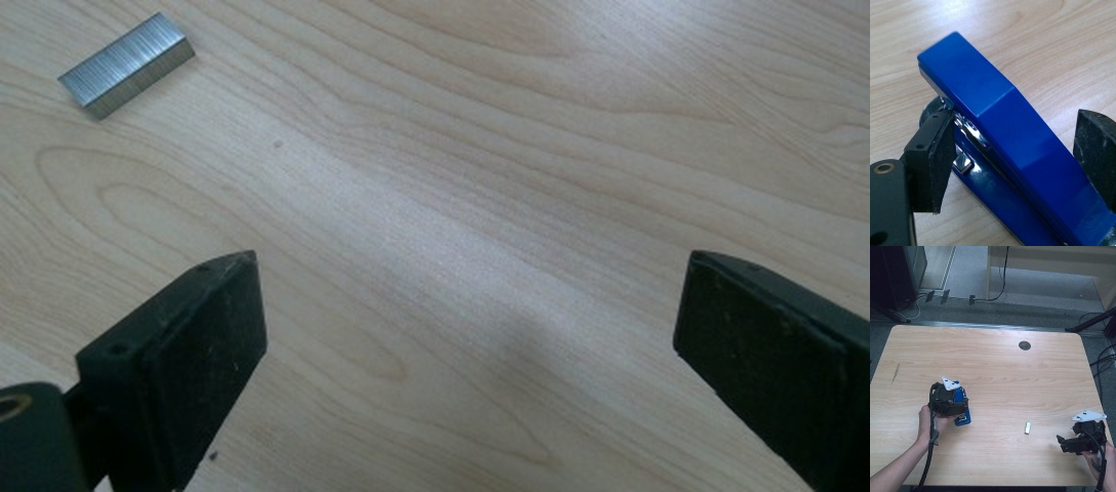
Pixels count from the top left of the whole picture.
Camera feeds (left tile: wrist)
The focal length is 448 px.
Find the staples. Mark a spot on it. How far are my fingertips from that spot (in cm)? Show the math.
Where the fingertips would meet: pixel (469, 272), depth ≈ 11.2 cm
Staples: pixel (126, 64), depth ≈ 13.2 cm
Forward = object depth − fingertip depth = 13.2 − 11.2 = 2.0 cm
Right of the fingertips ≈ -10.1 cm
Down from the fingertips ≈ -6.1 cm
Distance = √(forward² + right² + down²) = √(2.0² + (-10.1)² + (-6.1)²) = 12.0 cm
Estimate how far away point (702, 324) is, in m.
0.09
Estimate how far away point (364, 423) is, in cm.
12.3
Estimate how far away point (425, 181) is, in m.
0.14
